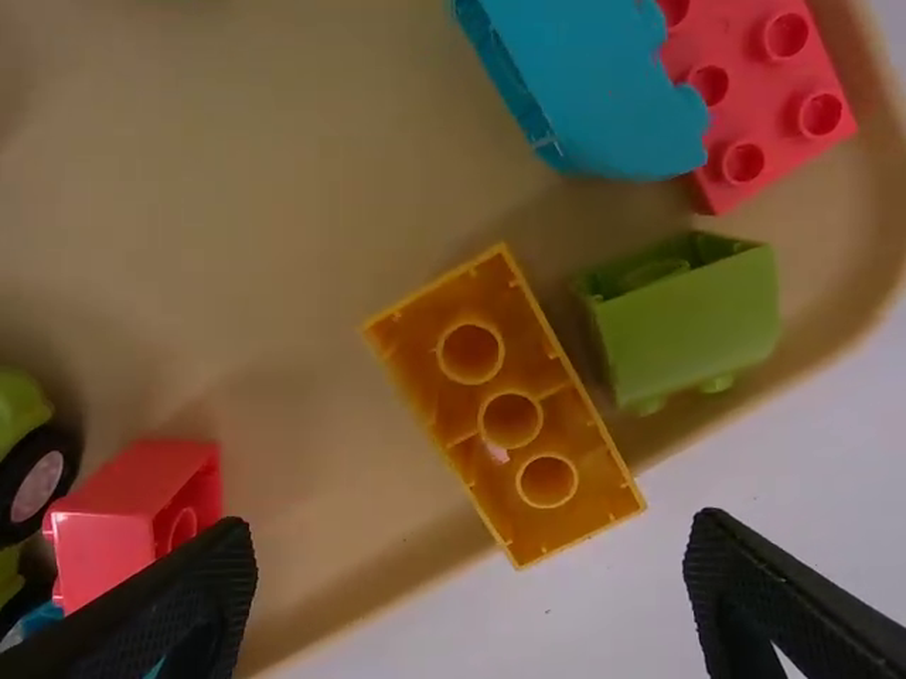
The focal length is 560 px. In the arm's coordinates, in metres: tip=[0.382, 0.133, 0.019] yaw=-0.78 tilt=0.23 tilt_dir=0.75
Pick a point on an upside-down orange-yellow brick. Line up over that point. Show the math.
Upside-down orange-yellow brick: at (506, 410)
Where the gripper would land: (466, 487)
Error right in the image ≈ 0.009 m
Error up in the image ≈ 0.016 m
Image right, in the arm's axes = (cos(yaw), sin(yaw)) = (cos(-0.78), sin(-0.78)) = (0.711, -0.703)
Image up, in the arm's axes = (-sin(yaw), cos(yaw)) = (0.703, 0.711)
Move = error right × image right + error up × image up = 0.009 × (0.711, -0.703) + 0.016 × (0.703, 0.711) = (0.018, 0.005) m
Goal = tip + move = (0.382, 0.133) + (0.018, 0.005) = (0.400, 0.138) m
Length of the move = √(0.018² + 0.005²) = 0.019 m
Lined up to begin with (within 0.02 m)? 0.019 < 0.02, so yes
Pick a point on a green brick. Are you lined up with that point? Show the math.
Green brick: at (687, 318)
Where the gripper would land: (466, 487)
Error right in the image ≈ 0.041 m
Error up in the image ≈ 0.037 m
Image right, in the arm's axes = (cos(yaw), sin(yaw)) = (cos(-0.78), sin(-0.78)) = (0.711, -0.703)
Image up, in the arm's axes = (-sin(yaw), cos(yaw)) = (0.703, 0.711)
Move = error right × image right + error up × image up = 0.041 × (0.711, -0.703) + 0.037 × (0.703, 0.711) = (0.055, -0.003) m
Goal = tip + move = (0.382, 0.133) + (0.055, -0.003) = (0.437, 0.130) m
Length of the move = √(0.055² + (-0.003)²) = 0.055 m
Lined up (within 0.02 m)? 0.055 ≥ 0.02, so no
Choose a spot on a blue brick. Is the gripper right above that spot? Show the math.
Blue brick: at (595, 85)
Where the gripper would land: (466, 487)
Error right in the image ≈ 0.021 m
Error up in the image ≈ 0.076 m
Image right, in the arm's axes = (cos(yaw), sin(yaw)) = (cos(-0.78), sin(-0.78)) = (0.711, -0.703)
Image up, in the arm's axes = (-sin(yaw), cos(yaw)) = (0.703, 0.711)
Move = error right × image right + error up × image up = 0.021 × (0.711, -0.703) + 0.076 × (0.703, 0.711) = (0.068, 0.039) m
Goal = tip + move = (0.382, 0.133) + (0.068, 0.039) = (0.450, 0.172) m
Length of the move = √(0.068² + 0.039²) = 0.078 m
Lined up (within 0.02 m)? 0.078 ≥ 0.02, so no
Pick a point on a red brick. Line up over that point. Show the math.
Red brick: at (765, 85)
Where the gripper would land: (466, 487)
Error right in the image ≈ 0.059 m
Error up in the image ≈ 0.080 m
Image right, in the arm's axes = (cos(yaw), sin(yaw)) = (cos(-0.78), sin(-0.78)) = (0.711, -0.703)
Image up, in the arm's axes = (-sin(yaw), cos(yaw)) = (0.703, 0.711)
Move = error right × image right + error up × image up = 0.059 × (0.711, -0.703) + 0.080 × (0.703, 0.711) = (0.098, 0.015) m
Goal = tip + move = (0.382, 0.133) + (0.098, 0.015) = (0.480, 0.148) m
Length of the move = √(0.098² + 0.015²) = 0.099 m
Lined up to begin with (within 0.02 m)? 0.099 ≥ 0.02, so no
